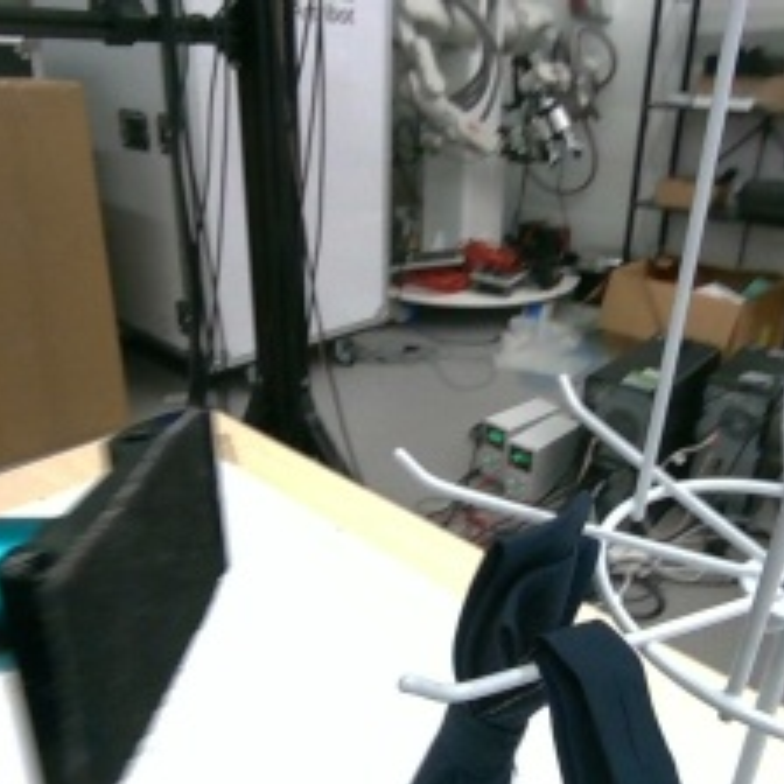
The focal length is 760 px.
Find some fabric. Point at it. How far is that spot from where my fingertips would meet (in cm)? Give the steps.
Where the fingertips would meet: pixel (495, 462), depth ≈ 11.2 cm
Fabric: pixel (621, 782), depth ≈ 12.6 cm
Ahead = object depth - fingertip depth = 12.6 - 11.2 = 1.4 cm
Right of the fingertips ≈ 2.2 cm
Down from the fingertips ≈ 5.4 cm
Distance = √(ahead² + right² + down²) = √(1.4² + 2.2² + 5.4²) = 6.0 cm
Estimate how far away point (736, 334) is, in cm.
235.9
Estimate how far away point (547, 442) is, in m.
1.826
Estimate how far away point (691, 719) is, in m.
0.407
